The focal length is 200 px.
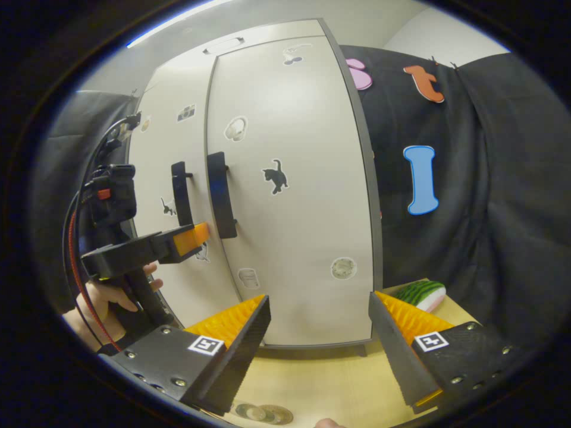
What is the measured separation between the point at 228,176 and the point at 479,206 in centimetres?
88.8

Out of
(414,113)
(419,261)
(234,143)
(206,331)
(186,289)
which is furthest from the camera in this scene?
(419,261)

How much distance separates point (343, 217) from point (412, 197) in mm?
461

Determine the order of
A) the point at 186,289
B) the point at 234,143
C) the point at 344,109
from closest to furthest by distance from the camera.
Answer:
the point at 344,109, the point at 234,143, the point at 186,289

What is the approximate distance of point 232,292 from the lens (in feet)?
1.042

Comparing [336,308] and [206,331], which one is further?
[336,308]

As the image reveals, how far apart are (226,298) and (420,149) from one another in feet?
2.522

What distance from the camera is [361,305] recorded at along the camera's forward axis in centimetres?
28.5

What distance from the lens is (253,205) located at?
0.290 meters

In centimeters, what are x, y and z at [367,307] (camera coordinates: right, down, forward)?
(14.3, 19.5, 28.4)

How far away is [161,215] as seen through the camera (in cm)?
31.7

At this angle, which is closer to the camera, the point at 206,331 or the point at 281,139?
the point at 206,331

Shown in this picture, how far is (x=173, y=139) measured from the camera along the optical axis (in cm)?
28.9

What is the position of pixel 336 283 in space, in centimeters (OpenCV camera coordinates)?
(8.2, 13.1, 28.6)

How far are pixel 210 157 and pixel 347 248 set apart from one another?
0.257 metres

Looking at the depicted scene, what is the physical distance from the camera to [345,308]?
29.2 cm

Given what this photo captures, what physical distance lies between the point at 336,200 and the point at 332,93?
199mm

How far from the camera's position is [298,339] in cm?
33.2

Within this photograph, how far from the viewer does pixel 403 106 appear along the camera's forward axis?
493 mm

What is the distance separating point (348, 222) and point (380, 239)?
5.8cm

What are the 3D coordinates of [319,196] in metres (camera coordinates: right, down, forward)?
(0.048, -0.029, 0.268)

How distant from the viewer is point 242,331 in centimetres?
8.9

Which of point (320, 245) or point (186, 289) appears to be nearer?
point (320, 245)
